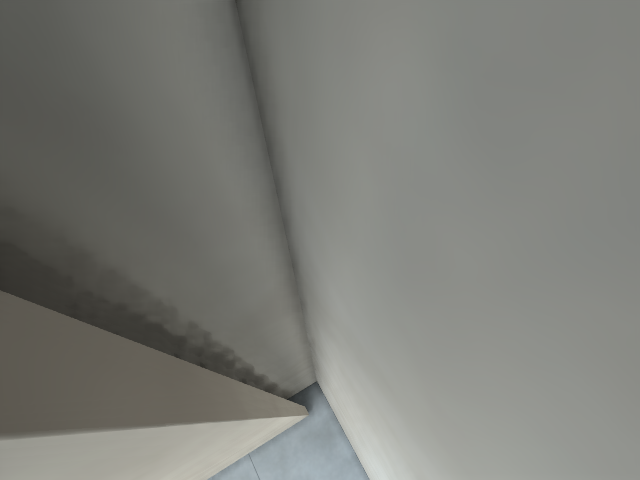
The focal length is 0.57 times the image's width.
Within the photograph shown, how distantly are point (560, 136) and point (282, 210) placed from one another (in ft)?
1.131

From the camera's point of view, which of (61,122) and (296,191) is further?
(296,191)

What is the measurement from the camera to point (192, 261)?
408 mm

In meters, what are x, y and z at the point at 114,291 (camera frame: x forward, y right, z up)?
(0.376, -0.209, -0.052)

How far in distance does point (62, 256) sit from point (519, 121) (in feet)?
1.096

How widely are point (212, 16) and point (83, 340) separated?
0.186 metres

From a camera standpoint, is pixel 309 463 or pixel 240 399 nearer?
pixel 240 399

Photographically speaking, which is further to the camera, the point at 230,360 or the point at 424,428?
the point at 230,360

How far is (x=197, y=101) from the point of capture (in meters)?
0.245

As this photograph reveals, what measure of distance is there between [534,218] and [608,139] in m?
0.025

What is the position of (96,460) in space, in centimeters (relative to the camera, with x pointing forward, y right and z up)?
(20.8, -12.6, -12.4)

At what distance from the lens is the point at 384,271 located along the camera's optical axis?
7.64 inches

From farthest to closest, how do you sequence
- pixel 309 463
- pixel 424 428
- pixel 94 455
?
pixel 309 463, pixel 424 428, pixel 94 455

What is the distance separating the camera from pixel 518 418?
13.7 centimetres

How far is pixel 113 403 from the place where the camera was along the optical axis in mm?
185

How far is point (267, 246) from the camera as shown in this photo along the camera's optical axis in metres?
0.473

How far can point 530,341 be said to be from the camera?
107mm

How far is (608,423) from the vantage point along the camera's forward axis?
94 mm

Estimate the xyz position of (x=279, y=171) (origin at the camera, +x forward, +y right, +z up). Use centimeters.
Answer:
(31.7, -3.5, 5.9)

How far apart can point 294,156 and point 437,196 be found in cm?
15.0

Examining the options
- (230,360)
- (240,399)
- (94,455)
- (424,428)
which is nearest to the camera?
(94,455)

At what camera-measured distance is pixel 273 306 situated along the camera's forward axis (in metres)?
0.690

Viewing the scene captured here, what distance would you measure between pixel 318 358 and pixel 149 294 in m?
0.780
